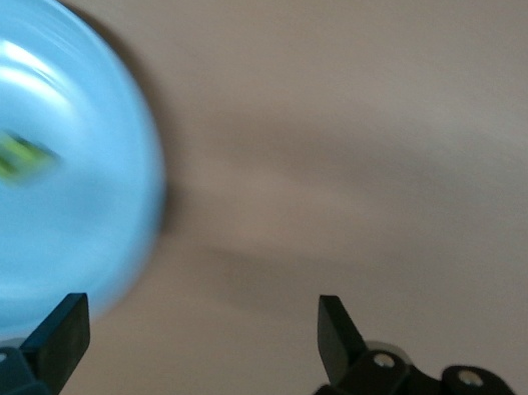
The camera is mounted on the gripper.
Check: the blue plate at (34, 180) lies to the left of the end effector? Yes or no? yes
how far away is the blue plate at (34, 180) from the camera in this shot 0.212 meters
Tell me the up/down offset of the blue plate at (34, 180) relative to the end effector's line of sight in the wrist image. up by 0.052 meters
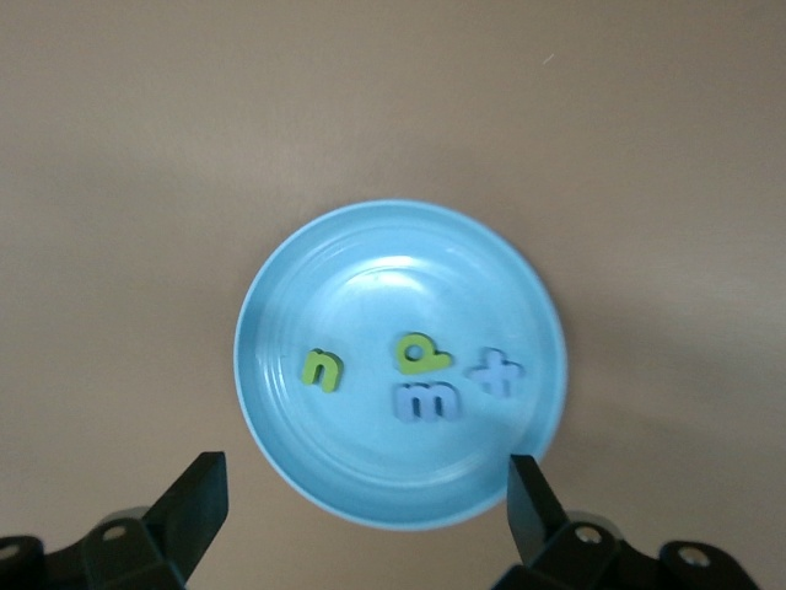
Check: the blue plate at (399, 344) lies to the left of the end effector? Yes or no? no
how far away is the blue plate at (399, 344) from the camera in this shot 0.292 meters
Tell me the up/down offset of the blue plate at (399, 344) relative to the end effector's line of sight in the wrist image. up by 0.024 meters
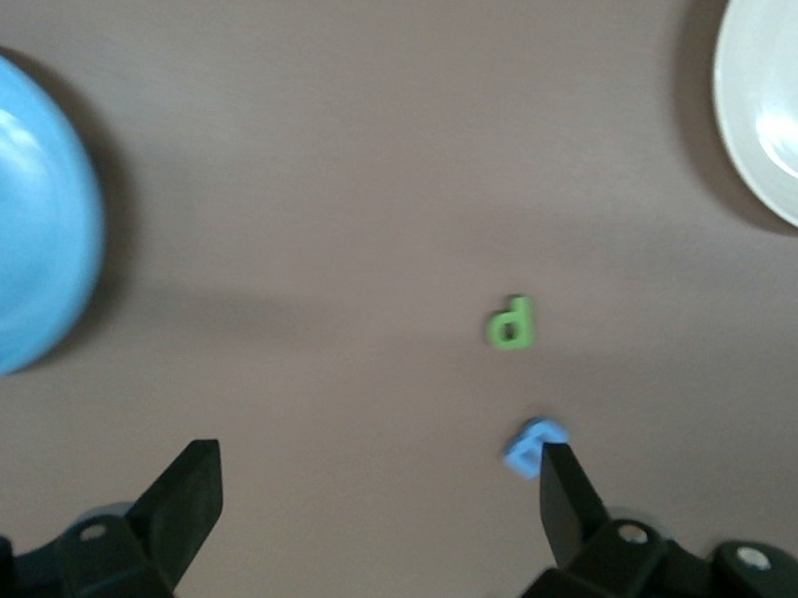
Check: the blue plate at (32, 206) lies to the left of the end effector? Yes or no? yes
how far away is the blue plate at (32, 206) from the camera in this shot 0.302 meters
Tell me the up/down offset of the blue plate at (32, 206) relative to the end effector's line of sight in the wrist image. up by 0.084 meters
